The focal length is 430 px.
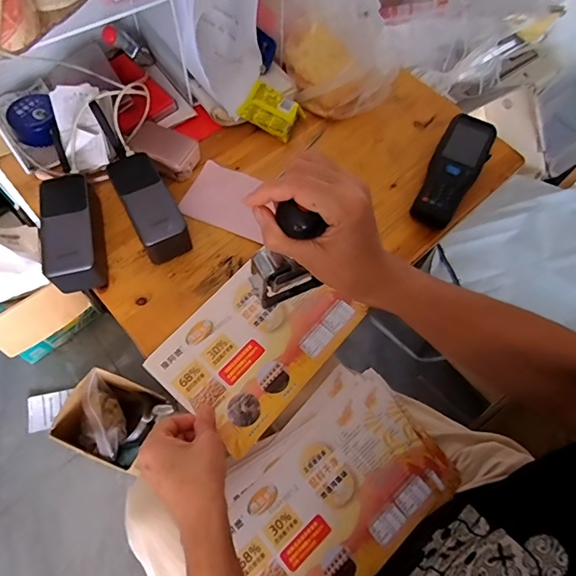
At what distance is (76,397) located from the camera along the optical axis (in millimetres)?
830

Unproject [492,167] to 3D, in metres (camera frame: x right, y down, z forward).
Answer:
(0.289, -0.170, 0.611)

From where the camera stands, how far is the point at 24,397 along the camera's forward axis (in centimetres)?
93.2

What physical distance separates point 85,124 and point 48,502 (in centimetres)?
72.8

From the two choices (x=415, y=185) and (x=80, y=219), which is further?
(x=415, y=185)

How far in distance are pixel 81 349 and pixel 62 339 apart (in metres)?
0.048

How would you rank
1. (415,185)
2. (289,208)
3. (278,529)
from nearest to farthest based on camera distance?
(289,208)
(278,529)
(415,185)

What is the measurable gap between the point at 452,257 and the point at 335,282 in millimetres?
588

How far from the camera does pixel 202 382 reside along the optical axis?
1.470ft

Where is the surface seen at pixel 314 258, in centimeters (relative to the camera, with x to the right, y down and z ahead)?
(1.9, -2.1, 31.5)

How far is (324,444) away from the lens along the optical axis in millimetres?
460

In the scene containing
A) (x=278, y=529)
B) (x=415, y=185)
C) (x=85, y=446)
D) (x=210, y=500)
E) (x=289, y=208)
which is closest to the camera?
(x=289, y=208)

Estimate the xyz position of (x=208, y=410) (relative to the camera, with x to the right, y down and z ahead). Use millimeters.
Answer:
(-79, 122, 432)

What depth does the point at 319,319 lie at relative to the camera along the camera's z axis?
19.09 inches

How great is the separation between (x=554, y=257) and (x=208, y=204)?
0.662m

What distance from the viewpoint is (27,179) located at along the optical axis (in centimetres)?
55.3

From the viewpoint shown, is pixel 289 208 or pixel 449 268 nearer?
pixel 289 208

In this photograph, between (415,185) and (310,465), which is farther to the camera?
(415,185)

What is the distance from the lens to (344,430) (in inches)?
18.26

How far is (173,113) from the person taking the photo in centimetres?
60.8

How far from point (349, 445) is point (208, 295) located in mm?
227

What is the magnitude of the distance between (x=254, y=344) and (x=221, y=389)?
0.058 m

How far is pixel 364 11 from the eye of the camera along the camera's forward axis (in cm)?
62.8
